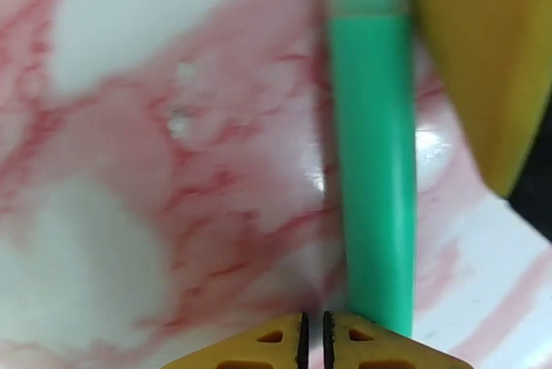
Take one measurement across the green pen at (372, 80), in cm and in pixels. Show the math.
Actual size ≈ 1.5 cm
Edges: (332, 84), (412, 77)
Size in the image = √((412 − 332)² + (84 − 77)²) = 80 px
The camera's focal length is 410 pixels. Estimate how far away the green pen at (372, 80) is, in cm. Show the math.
Depth = focal length × actual size ÷ size in the image = 410 × 1.5 ÷ 80 = 7.7 cm
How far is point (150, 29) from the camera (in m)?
0.066
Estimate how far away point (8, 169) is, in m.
0.062
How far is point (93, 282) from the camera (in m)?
0.073
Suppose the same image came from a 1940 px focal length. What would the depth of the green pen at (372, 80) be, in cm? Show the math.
Depth = focal length × actual size ÷ size in the image = 1940 × 1.5 ÷ 80 = 36.4 cm
